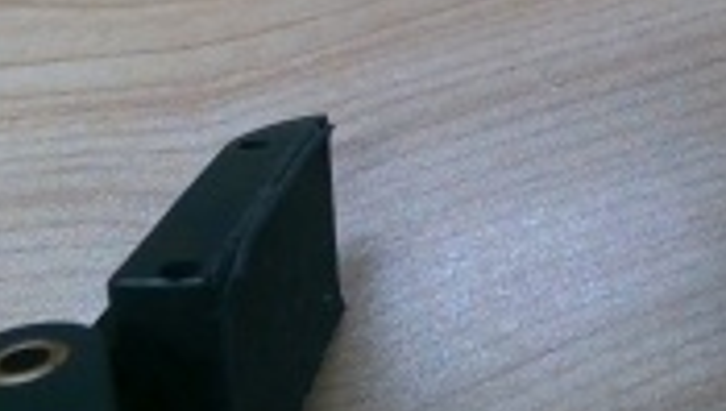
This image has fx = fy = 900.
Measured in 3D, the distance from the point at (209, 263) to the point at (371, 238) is 1.8 in.
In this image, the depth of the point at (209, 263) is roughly 2.7 in.
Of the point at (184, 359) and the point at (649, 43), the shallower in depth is the point at (184, 359).
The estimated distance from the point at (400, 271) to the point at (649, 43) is 1.8 in.
